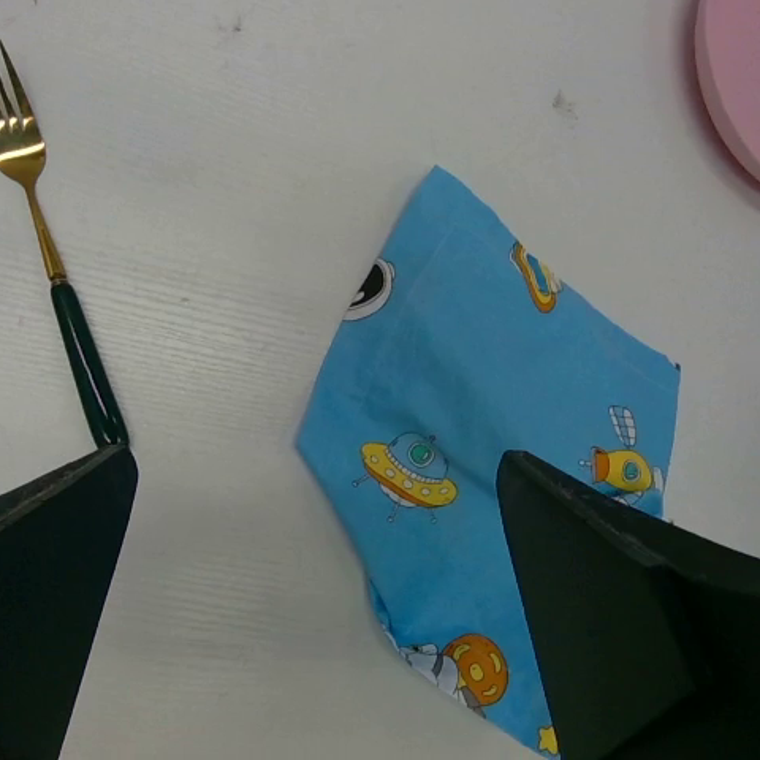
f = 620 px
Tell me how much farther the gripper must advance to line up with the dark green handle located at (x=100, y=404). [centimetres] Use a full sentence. In the pointing direction, the distance still to close between the jaws and the dark green handle located at (x=100, y=404) is 9.3 centimetres.
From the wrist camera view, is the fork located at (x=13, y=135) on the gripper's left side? Yes.
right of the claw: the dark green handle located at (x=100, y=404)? No.
